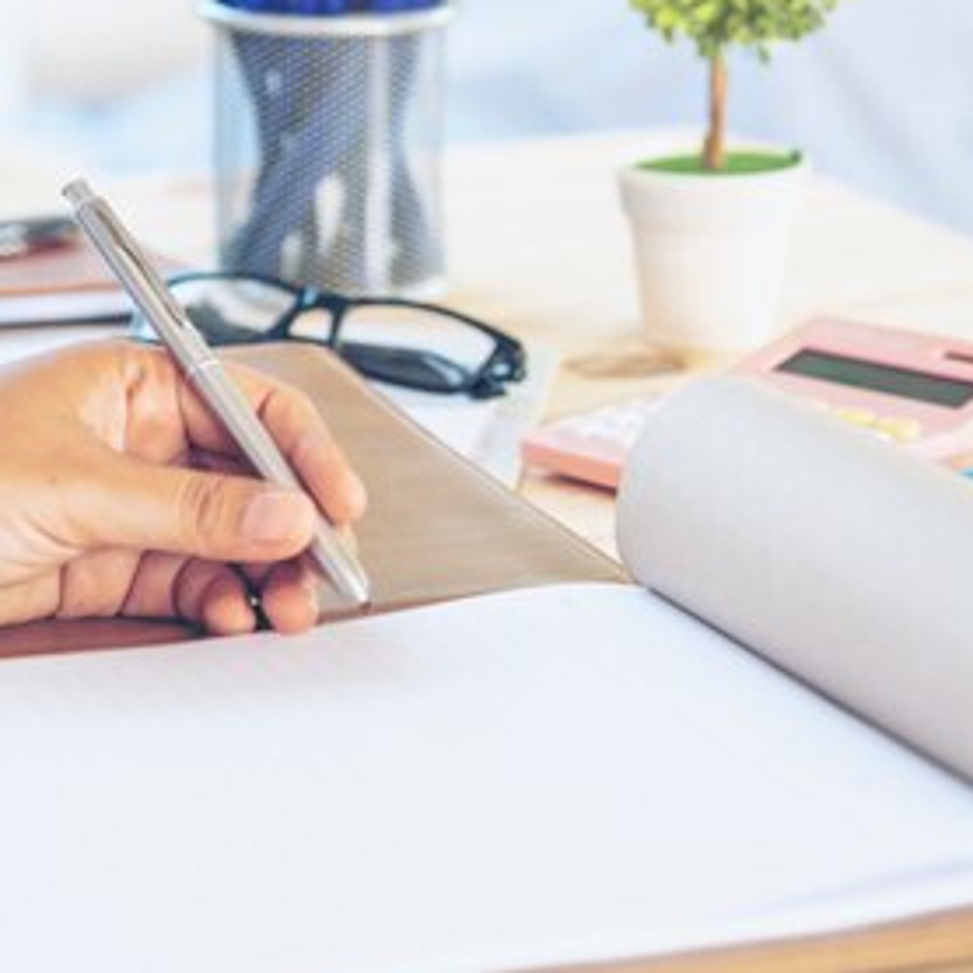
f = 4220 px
the eyeglasses near (x=358, y=330) camera distance:
4.5 ft.
distance from the eyeglasses near (x=358, y=330) to the pink calculator near (x=838, y=383):
0.6 ft.
